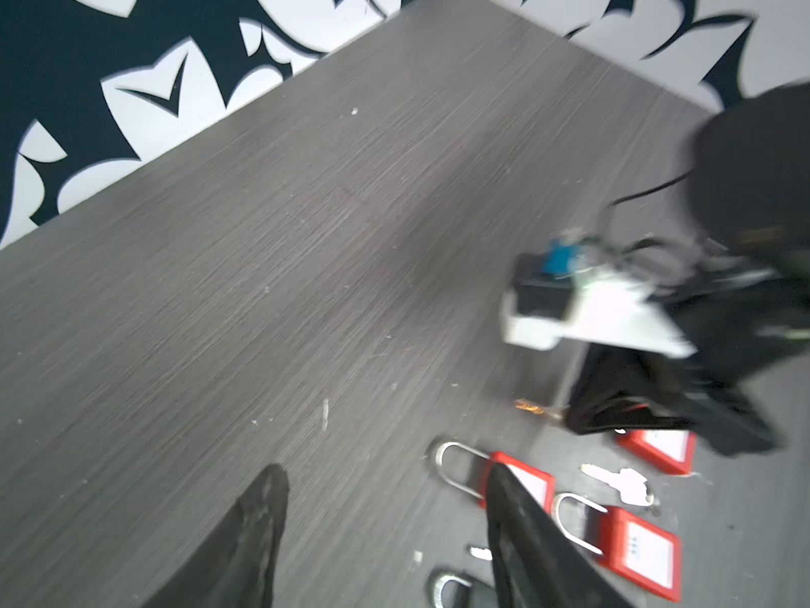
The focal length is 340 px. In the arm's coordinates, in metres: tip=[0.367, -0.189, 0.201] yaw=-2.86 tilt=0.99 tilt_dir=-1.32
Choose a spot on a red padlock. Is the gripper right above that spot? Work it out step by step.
Red padlock: at (638, 549)
Spot straight below the gripper: (368, 496)
Gap right in the image: about 0.191 m
Gap up in the image: about -0.034 m
Image right, in the arm's axes = (cos(yaw), sin(yaw)) = (cos(-2.86), sin(-2.86)) = (-0.961, -0.278)
Image up, in the arm's axes = (-sin(yaw), cos(yaw)) = (0.278, -0.961)
Move = gap right * image right + gap up * image up = 0.191 * (-0.961, -0.278) + (-0.034) * (0.278, -0.961) = (-0.193, -0.020) m
Target = tip + move = (0.367, -0.189) + (-0.193, -0.020) = (0.174, -0.209) m
Length of the move = sqrt((-0.193)^2 + (-0.020)^2) = 0.194 m
Lined up (within 0.02 m)? 0.194 >= 0.02, so no
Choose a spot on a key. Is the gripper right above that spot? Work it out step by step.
Key: at (628, 482)
Spot straight below the gripper: (368, 496)
Gap right in the image: about 0.212 m
Gap up in the image: about 0.006 m
Image right, in the arm's axes = (cos(yaw), sin(yaw)) = (cos(-2.86), sin(-2.86)) = (-0.961, -0.278)
Image up, in the arm's axes = (-sin(yaw), cos(yaw)) = (0.278, -0.961)
Move = gap right * image right + gap up * image up = 0.212 * (-0.961, -0.278) + 0.006 * (0.278, -0.961) = (-0.202, -0.065) m
Target = tip + move = (0.367, -0.189) + (-0.202, -0.065) = (0.165, -0.254) m
Length of the move = sqrt((-0.202)^2 + (-0.065)^2) = 0.212 m
Lined up (within 0.02 m)? 0.212 >= 0.02, so no
